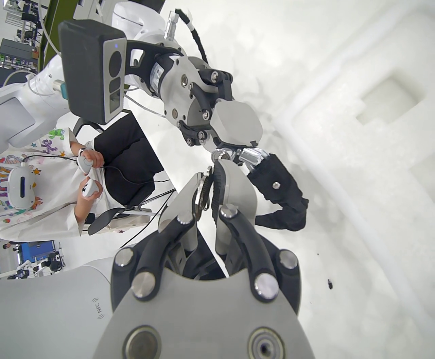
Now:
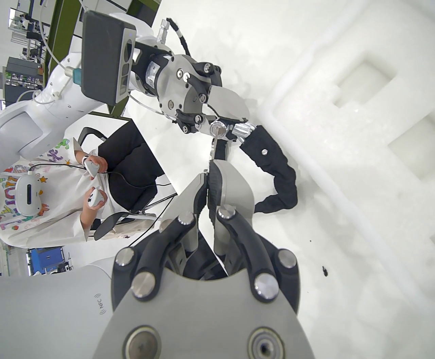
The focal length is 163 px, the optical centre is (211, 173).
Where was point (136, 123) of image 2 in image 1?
[136, 116]
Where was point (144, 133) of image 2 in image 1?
[145, 127]
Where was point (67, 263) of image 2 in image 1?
[58, 253]
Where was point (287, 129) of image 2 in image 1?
[305, 141]
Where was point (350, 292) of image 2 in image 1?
[353, 305]
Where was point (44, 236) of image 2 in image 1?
[37, 229]
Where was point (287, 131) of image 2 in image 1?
[305, 143]
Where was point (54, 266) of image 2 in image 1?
[44, 255]
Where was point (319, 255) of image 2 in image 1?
[325, 268]
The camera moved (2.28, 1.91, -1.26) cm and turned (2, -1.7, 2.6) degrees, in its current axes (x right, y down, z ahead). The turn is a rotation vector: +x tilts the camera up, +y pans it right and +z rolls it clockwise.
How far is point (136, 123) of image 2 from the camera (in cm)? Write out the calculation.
In image 1: (136, 116)
Lens distortion: small
Corrected for the turn = (136, 116) rotated by (-2, 1.7, -2.6) degrees = (140, 126)
Parallax in x = 140 - 136 = 4 px, too small to triangulate
Estimated depth ~ 53.9 cm
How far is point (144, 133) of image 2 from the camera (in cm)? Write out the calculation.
In image 1: (145, 127)
Lens distortion: small
Corrected for the turn = (145, 127) rotated by (-2, 1.7, -2.6) degrees = (149, 136)
Parallax in x = 149 - 144 = 5 px, too small to triangulate
Estimated depth ~ 51.2 cm
